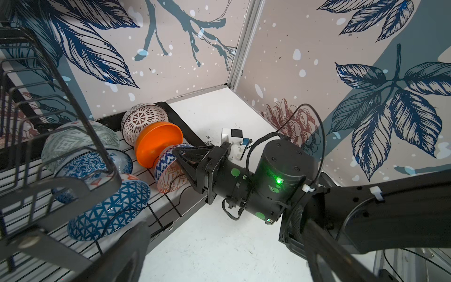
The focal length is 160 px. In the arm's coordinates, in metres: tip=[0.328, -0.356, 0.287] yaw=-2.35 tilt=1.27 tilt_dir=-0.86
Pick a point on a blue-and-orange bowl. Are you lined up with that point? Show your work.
Blue-and-orange bowl: at (168, 178)
Going straight down, the gripper lands: below the picture
Offset right in the picture ≈ -0.063 m
Offset up in the picture ≈ 0.150 m
Picture right, in the arm's axes = (cos(yaw), sin(yaw)) = (cos(-2.35), sin(-2.35)) = (-0.703, -0.711)
Picture up, in the arm's axes = (-sin(yaw), cos(yaw)) = (0.711, -0.703)
Move = offset right * picture right + offset up * picture up = -0.063 * (-0.703, -0.711) + 0.150 * (0.711, -0.703) = (0.151, -0.061) m
New position = tip + move = (0.328, -0.356) + (0.151, -0.061) = (0.479, -0.417) m
Length of the move = sqrt(0.151^2 + (-0.061)^2) = 0.163 m
Lined up (within 0.02 m)? 0.163 >= 0.02, so no
